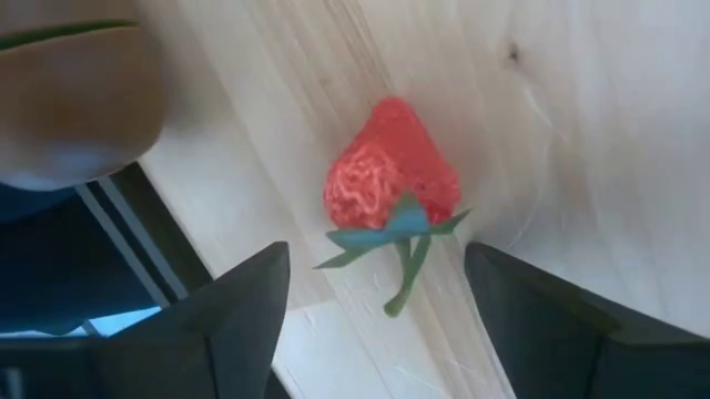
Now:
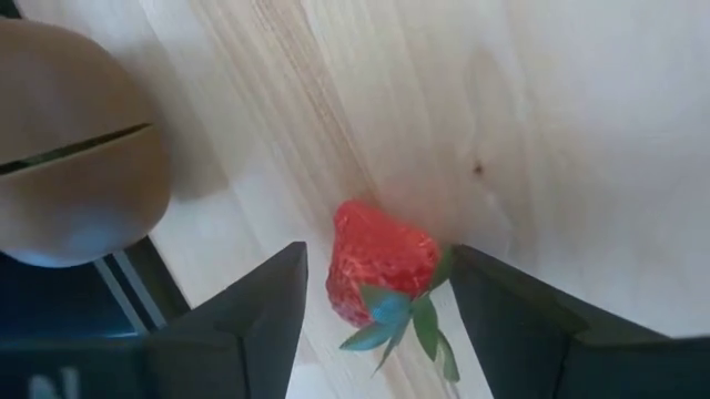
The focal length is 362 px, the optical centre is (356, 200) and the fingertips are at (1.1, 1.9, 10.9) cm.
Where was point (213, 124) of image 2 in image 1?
[206, 27]
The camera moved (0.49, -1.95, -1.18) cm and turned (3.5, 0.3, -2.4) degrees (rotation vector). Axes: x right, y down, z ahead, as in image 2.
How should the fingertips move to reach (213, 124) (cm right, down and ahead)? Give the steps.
In image 1: (206, 27)
Lens distortion: small
Without the rotation = (206, 27) rotated by (-3.5, -0.3, 2.4) degrees = (215, 47)
Disparity in y = 47 − 124 = -77 px
Pixels from centre = 47 − 200 = -153 px
Depth = (focal length × move down − pixels from centre × move ahead) / disparity = (362 × (-1.95) − (-153) × (-1.18)) / (-77) = (-705.9 − 180.54) / (-77) = -886.44 / (-77) = 11.5 cm
Right of the camera = (x − centre x) × depth / focal length = (213 − 356) × 11.5 / 362 = -4.5 cm
Down from the camera = (y − centre y) × depth / focal length = (124 − 200) × 11.5 / 362 = -2.4 cm
From the fingertips = (right, down, depth) − fingertips = (-4.5, -2.4, 11.5) − (1.1, 1.9, 10.9) = (-5.6, -4.3, 0.6) cm
Between the fingers? no
